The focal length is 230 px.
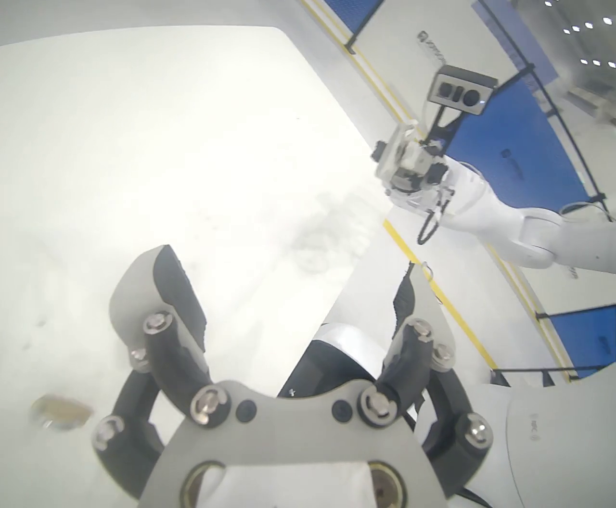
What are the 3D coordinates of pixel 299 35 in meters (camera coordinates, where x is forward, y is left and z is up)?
(2.084, 0.001, 2.077)

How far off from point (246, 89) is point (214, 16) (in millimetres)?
1708

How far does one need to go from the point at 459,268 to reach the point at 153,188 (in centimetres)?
261.4

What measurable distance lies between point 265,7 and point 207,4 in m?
0.713

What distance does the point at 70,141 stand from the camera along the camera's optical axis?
26.2 centimetres

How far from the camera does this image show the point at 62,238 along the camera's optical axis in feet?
0.766

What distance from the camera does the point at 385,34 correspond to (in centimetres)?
231.0

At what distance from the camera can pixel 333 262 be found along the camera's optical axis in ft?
1.489

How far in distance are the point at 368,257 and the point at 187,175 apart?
4.445 ft

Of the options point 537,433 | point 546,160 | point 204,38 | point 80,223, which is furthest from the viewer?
point 546,160

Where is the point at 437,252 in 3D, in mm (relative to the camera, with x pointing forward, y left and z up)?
(2072, -1263, 14)

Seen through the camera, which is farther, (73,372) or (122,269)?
(122,269)

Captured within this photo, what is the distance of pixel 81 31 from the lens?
95.5 cm

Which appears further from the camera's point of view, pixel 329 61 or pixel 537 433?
pixel 329 61

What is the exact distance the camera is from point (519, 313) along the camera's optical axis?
2.845m

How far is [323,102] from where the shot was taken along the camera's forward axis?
0.618m

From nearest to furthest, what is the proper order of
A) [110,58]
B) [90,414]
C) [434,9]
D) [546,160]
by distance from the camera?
[90,414] < [110,58] < [434,9] < [546,160]

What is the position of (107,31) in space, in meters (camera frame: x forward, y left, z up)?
(0.328, 0.310, 0.358)

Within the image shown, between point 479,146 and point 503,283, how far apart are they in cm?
172.0

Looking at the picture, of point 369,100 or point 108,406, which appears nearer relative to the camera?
point 108,406

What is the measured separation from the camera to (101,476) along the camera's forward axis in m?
0.195

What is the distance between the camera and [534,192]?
94.98 inches

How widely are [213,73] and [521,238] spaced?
68.1 centimetres
